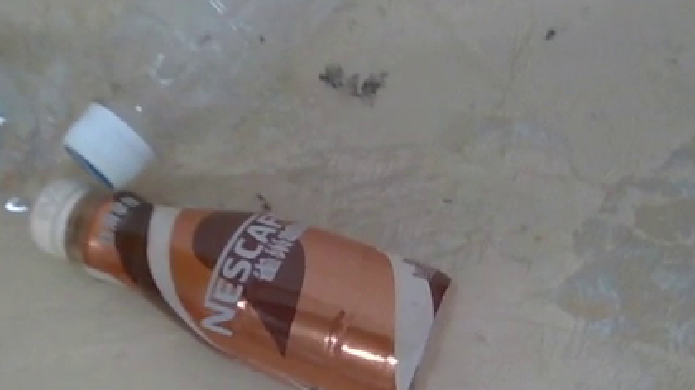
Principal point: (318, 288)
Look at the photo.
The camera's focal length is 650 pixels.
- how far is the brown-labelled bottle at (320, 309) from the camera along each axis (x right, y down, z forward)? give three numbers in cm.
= (0.0, 0.7, 21.2)
